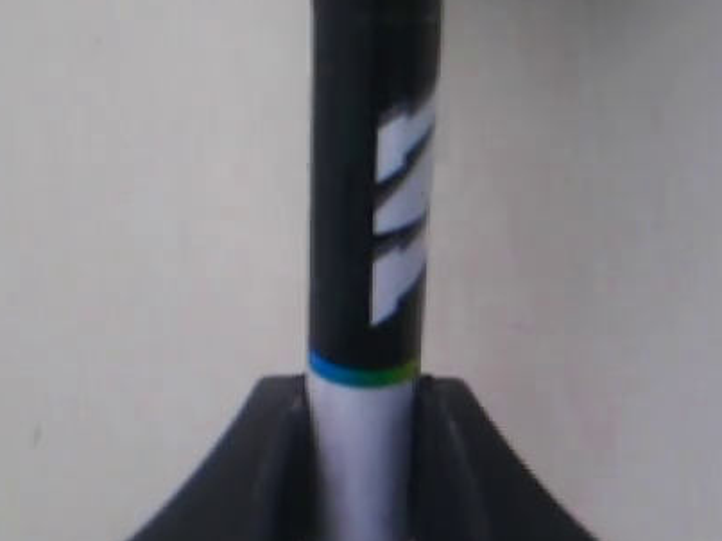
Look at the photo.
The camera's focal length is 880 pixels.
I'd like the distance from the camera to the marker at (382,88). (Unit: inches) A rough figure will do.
3
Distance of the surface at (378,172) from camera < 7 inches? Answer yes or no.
yes
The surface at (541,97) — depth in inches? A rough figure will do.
6
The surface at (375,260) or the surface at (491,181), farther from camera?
surface at (491,181)
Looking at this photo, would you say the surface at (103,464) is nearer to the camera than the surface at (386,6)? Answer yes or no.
no
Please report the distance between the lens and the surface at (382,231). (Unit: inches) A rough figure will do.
4
